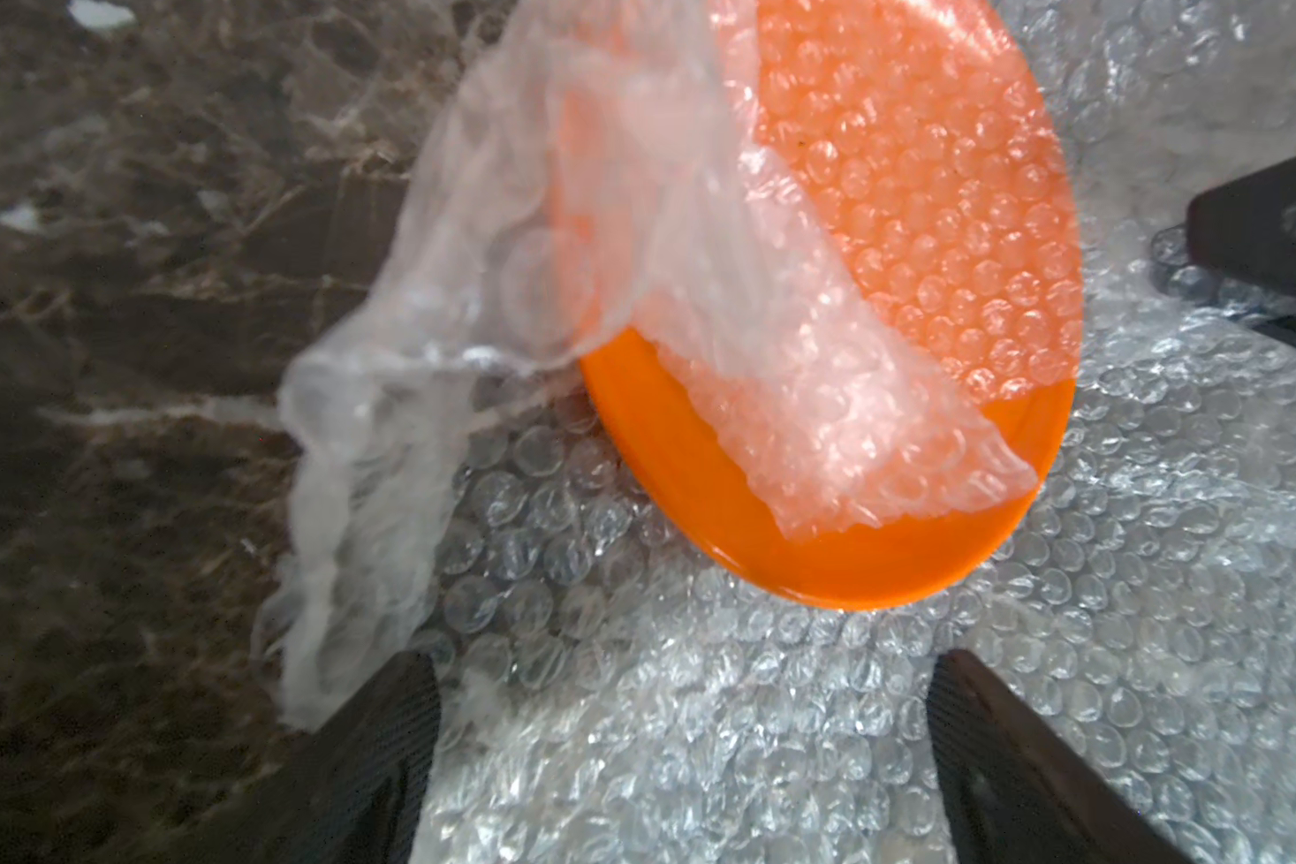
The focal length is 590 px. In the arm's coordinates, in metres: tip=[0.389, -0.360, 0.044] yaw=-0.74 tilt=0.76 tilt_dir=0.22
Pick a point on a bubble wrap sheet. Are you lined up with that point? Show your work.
Bubble wrap sheet: at (683, 726)
Spot straight below the gripper: (614, 633)
Offset right in the image ≈ 0.015 m
Offset up in the image ≈ -0.020 m
Image right, in the arm's axes = (cos(yaw), sin(yaw)) = (cos(-0.74), sin(-0.74)) = (0.738, -0.674)
Image up, in the arm's axes = (-sin(yaw), cos(yaw)) = (0.674, 0.738)
Move = offset right * image right + offset up * image up = 0.015 * (0.738, -0.674) + (-0.020) * (0.674, 0.738) = (-0.002, -0.025) m
New position = tip + move = (0.389, -0.360) + (-0.002, -0.025) = (0.387, -0.385) m
Distance to move = sqrt((-0.002)^2 + (-0.025)^2) = 0.025 m
Lined up (within 0.02 m)? 0.025 >= 0.02, so no
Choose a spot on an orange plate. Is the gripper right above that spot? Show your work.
Orange plate: at (907, 122)
Spot straight below the gripper: (614, 633)
Offset right in the image ≈ 0.066 m
Offset up in the image ≈ 0.107 m
Image right, in the arm's axes = (cos(yaw), sin(yaw)) = (cos(-0.74), sin(-0.74)) = (0.738, -0.674)
Image up, in the arm's axes = (-sin(yaw), cos(yaw)) = (0.674, 0.738)
Move = offset right * image right + offset up * image up = 0.066 * (0.738, -0.674) + 0.107 * (0.674, 0.738) = (0.121, 0.034) m
New position = tip + move = (0.389, -0.360) + (0.121, 0.034) = (0.510, -0.326) m
Distance to move = sqrt(0.121^2 + 0.034^2) = 0.126 m
Lined up (within 0.02 m)? 0.126 >= 0.02, so no
